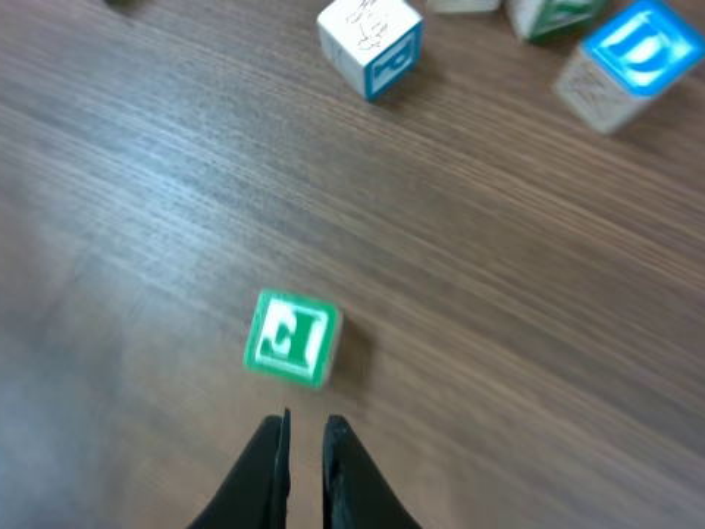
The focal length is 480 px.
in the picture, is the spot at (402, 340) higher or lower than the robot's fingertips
Higher
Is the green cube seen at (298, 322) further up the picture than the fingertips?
Yes
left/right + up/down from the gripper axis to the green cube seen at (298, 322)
Left 3 mm and down 20 mm
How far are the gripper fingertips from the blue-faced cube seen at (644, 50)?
About 180 mm
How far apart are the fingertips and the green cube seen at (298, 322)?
About 79 mm
